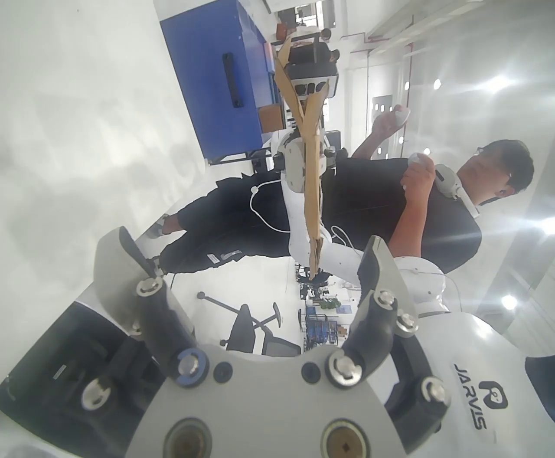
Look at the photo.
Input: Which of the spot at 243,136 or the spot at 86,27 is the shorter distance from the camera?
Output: Should be the spot at 86,27.
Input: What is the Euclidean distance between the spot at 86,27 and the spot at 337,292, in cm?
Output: Around 718.6 centimeters.
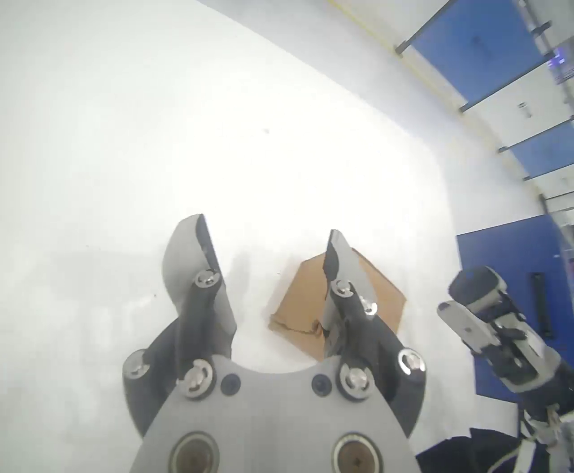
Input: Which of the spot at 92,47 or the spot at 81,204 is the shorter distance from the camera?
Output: Should be the spot at 81,204.
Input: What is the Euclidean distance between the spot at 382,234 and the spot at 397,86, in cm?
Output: Around 276.6 centimeters.
